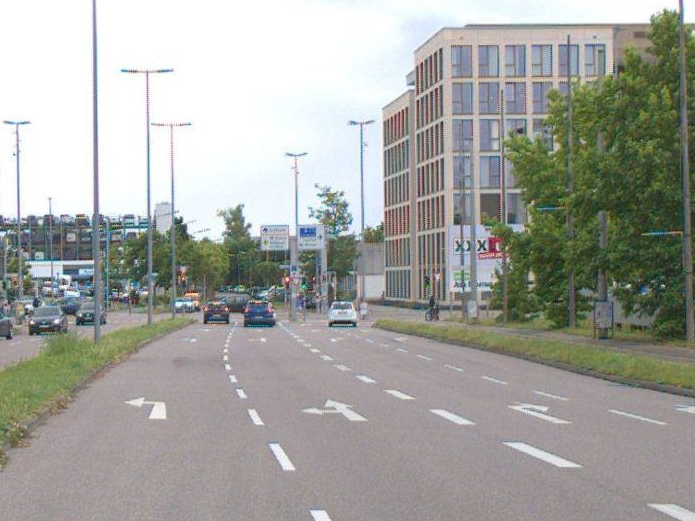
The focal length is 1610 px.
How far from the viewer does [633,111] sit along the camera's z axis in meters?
53.9

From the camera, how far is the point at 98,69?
49498 millimetres

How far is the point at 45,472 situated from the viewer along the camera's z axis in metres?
14.5

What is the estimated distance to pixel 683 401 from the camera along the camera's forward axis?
27745 mm

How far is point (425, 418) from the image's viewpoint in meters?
22.5

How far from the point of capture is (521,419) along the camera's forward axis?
892 inches

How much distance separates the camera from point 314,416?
74.7ft

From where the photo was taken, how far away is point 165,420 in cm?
2161

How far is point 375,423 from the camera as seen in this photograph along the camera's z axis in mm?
21529
